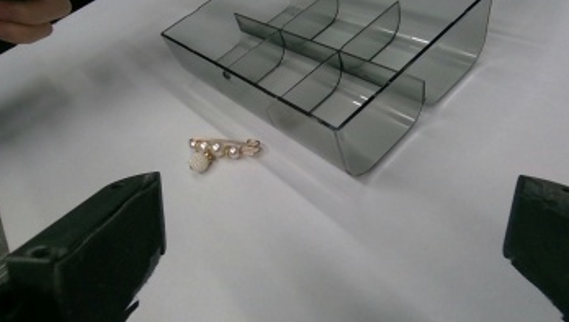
Measured from the camera, the farther of point (357, 22) and point (170, 8) is point (170, 8).
From point (321, 313) to point (61, 87) it is 351mm.
The depth of point (92, 43) is 411mm.
The nearer to the camera, of point (61, 87) and point (20, 182), is point (20, 182).
Weighing point (321, 313) against point (367, 2) for camera distance, the nearer is point (321, 313).
In the real scene, point (357, 22) and point (20, 182) are separated by 289mm, point to point.
